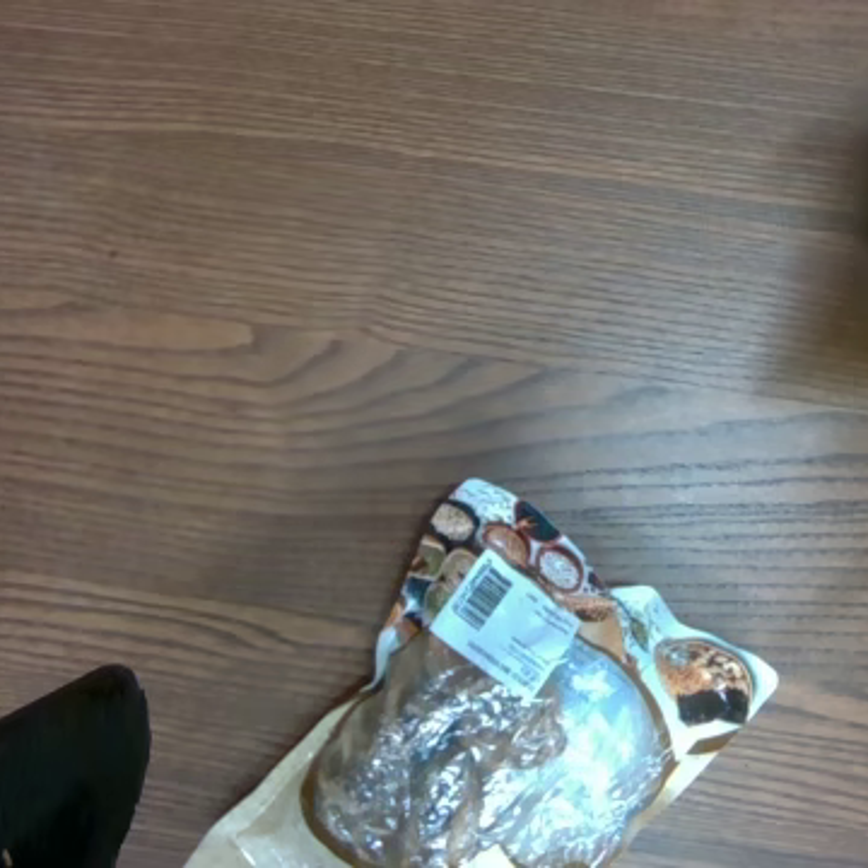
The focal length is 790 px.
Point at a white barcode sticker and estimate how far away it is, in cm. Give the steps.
Location: (505, 625)
Opposite edges: (458, 589), (558, 662)
Size in pixels = √((558 − 458)² + (662 − 589)²) = 124 px
Real size ≈ 4.8 cm
Depth = focal length × real size ÷ size in pixels = 790 × 4.8 ÷ 124 = 30.6 cm
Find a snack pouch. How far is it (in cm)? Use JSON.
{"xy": [548, 710], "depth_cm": 30.1}
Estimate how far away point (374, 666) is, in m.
0.338
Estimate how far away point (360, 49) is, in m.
0.364
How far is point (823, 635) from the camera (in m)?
0.342
